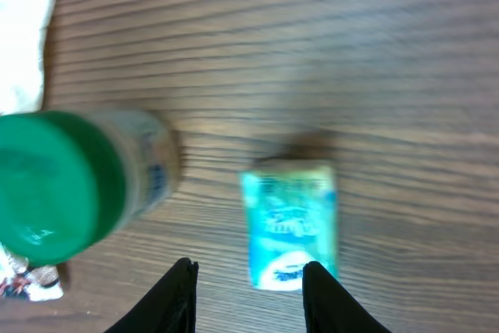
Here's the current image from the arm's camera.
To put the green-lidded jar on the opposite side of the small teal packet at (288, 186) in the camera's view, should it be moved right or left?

Right.

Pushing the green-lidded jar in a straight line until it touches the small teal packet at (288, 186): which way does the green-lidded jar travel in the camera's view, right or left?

Right.

